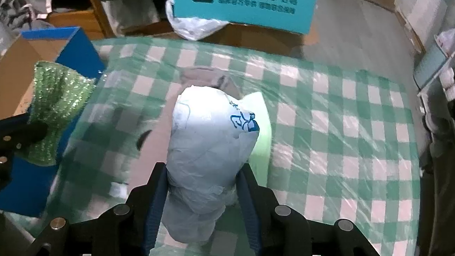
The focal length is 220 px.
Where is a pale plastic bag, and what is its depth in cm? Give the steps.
Pixel: (213, 136)
Edges: (168, 155), (235, 177)
Span in the image = sqrt((235 - 168)**2 + (177 - 155)**2) = 71 px
Actual span ~ 3.7 cm
Distance = focal length * actual span / span in the image = 220 * 3.7 / 71 = 11.5 cm
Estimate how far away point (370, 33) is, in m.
0.911
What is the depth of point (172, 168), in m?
0.110
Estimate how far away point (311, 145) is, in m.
0.295
